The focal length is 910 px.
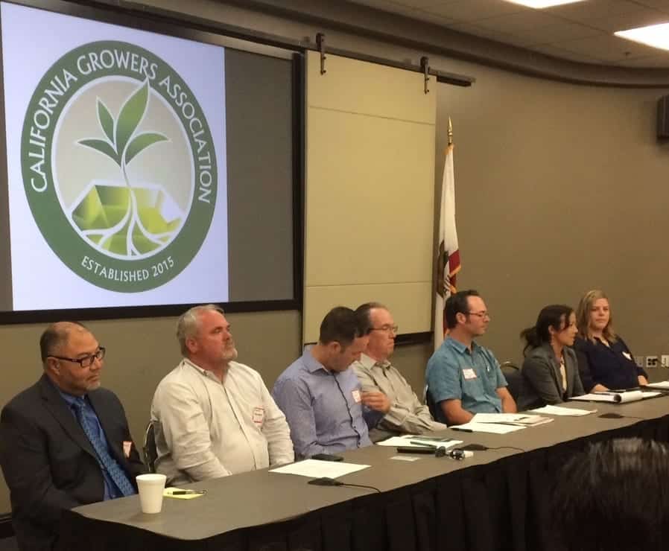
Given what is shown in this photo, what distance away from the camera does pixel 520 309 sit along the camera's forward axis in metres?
7.28

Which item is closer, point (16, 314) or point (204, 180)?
point (16, 314)

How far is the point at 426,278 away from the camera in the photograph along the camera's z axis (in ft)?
20.6

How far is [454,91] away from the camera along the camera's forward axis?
21.8 ft

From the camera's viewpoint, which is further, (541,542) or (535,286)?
(535,286)

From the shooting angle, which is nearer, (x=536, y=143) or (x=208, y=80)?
(x=208, y=80)

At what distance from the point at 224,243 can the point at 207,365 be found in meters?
1.70

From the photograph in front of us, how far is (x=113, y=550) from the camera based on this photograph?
2424 millimetres

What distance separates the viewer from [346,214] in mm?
5652

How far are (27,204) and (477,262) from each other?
372cm

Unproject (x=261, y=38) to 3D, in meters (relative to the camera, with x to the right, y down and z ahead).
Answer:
(-0.41, -1.34, 5.10)

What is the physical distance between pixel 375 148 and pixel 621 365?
2.03 meters

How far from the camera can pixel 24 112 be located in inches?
164

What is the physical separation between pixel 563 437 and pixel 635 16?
3544 mm

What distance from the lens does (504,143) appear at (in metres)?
7.09

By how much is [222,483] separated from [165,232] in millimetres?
2185

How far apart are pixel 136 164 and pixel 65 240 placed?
58 centimetres

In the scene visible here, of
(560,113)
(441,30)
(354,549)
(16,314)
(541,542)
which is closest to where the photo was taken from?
(354,549)

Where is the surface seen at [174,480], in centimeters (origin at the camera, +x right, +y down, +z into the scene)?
(-57, 73, 322)

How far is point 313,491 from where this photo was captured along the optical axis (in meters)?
2.70

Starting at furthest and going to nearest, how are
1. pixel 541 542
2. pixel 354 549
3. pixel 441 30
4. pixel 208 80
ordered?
1. pixel 441 30
2. pixel 208 80
3. pixel 541 542
4. pixel 354 549

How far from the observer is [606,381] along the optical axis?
541cm

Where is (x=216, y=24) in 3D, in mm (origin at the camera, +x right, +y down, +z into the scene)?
(-629, -1336, 4828)
